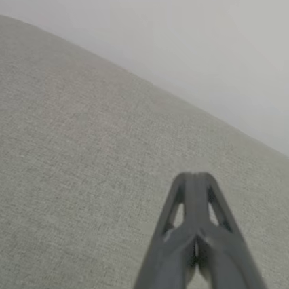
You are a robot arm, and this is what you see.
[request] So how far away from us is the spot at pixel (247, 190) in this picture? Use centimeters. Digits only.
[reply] 33.4
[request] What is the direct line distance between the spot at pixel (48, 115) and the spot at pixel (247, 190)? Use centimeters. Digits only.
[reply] 20.6
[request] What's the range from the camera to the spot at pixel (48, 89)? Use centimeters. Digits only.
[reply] 35.2
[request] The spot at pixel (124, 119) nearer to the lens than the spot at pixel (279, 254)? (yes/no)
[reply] No
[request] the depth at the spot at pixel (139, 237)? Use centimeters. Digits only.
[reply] 24.2
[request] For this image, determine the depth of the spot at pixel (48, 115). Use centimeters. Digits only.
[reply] 31.4
